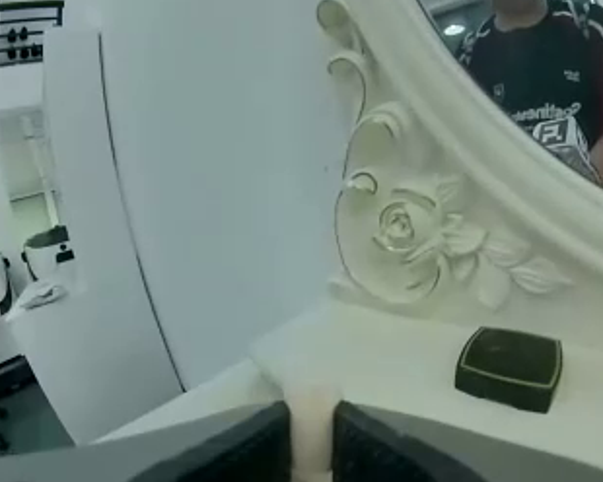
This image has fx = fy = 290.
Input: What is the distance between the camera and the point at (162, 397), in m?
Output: ~1.244 m
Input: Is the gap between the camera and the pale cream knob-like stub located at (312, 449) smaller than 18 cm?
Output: Yes
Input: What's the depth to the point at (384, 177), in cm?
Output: ~26.3 cm
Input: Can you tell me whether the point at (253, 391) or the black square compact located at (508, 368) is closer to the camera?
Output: The black square compact located at (508, 368)
